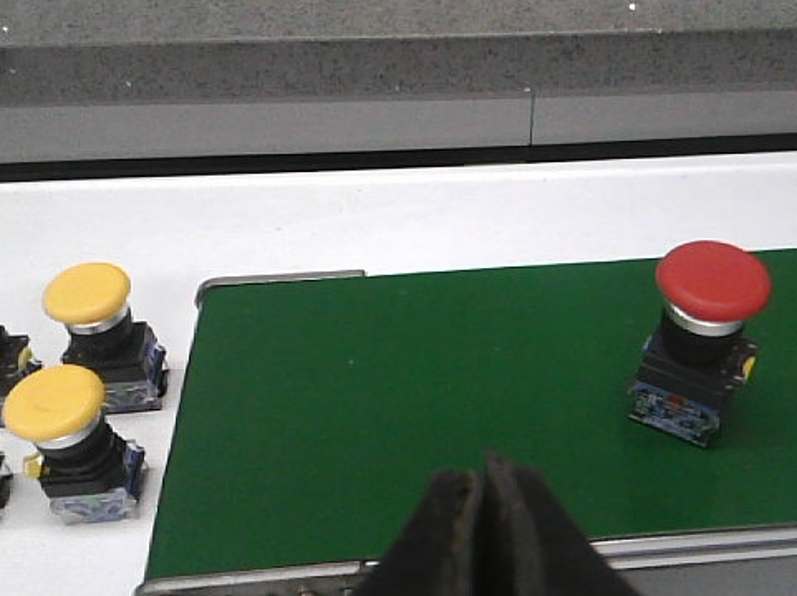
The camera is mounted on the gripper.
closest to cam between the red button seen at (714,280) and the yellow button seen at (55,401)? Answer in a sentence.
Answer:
Of the red button seen at (714,280) and the yellow button seen at (55,401), the lower depth value goes to the red button.
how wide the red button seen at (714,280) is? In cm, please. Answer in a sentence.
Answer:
Side to side, the width of the red button seen at (714,280) is about 3.8 centimeters.
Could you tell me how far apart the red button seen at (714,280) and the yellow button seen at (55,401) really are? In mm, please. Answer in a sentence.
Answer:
Taking depth into account, the red button seen at (714,280) and the yellow button seen at (55,401) are 259 millimeters apart.
